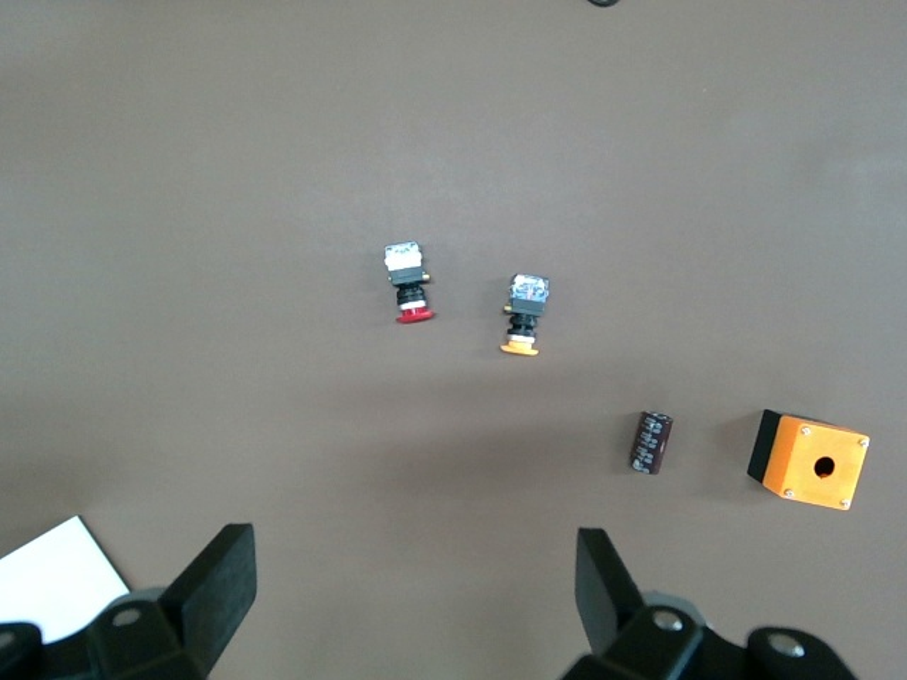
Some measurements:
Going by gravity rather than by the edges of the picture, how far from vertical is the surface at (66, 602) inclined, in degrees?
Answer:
10
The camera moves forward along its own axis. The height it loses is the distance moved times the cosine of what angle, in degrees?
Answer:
6
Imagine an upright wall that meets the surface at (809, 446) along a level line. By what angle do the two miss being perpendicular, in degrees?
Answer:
8
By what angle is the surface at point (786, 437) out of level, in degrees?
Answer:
89
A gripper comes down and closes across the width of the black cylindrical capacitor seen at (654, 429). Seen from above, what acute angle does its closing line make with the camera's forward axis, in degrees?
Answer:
77
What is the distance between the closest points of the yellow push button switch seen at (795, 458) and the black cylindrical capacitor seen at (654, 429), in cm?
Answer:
10
